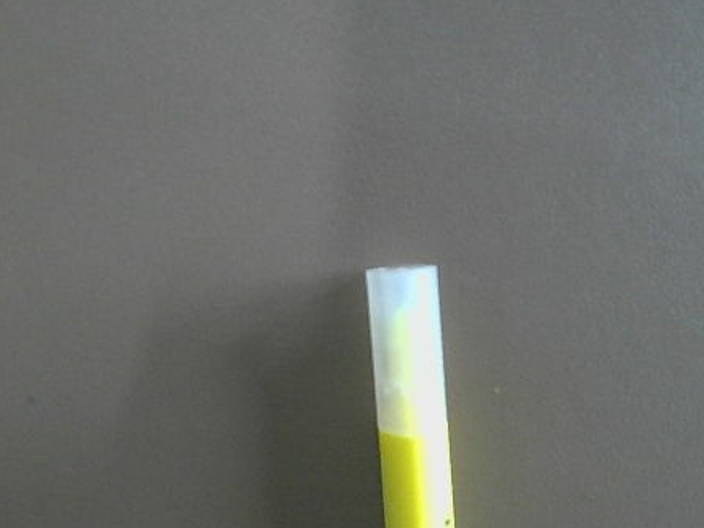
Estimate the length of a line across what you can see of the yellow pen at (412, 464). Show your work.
Real size: about 1.5 cm
Endpoints: (381, 467), (448, 462)
Size in the image = sqrt((448 - 381)^2 + (467 - 462)^2) = 67 px
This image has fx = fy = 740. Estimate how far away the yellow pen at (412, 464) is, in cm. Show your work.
Depth = focal length * real size / size in the image = 740 * 1.5 / 67 = 16.6 cm
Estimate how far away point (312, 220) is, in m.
0.167
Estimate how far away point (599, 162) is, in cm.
16.8
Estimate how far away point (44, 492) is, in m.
0.170
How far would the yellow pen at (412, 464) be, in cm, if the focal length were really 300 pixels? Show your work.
Depth = focal length * real size / size in the image = 300 * 1.5 / 67 = 6.7 cm
